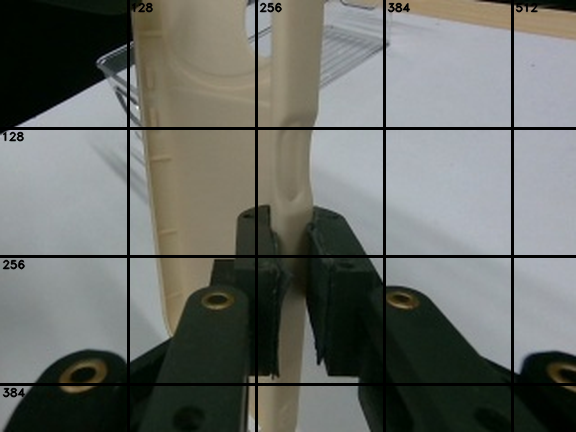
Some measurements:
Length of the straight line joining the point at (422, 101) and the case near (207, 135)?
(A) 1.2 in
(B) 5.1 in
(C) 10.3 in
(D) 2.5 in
C
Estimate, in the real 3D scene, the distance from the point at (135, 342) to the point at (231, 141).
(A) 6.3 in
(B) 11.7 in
A
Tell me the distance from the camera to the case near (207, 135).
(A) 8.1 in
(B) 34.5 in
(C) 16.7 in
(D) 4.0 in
D
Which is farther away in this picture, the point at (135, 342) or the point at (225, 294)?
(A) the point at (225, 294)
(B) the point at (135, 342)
B
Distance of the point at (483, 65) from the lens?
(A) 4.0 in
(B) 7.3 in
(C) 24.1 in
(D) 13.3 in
D
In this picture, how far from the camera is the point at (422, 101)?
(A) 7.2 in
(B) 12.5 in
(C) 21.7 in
B
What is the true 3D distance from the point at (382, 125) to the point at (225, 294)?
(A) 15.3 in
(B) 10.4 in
B
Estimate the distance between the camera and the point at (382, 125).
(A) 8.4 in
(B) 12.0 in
B
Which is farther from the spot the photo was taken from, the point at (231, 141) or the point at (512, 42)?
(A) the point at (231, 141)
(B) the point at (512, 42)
B
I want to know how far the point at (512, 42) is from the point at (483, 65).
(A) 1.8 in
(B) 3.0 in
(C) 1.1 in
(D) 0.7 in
A
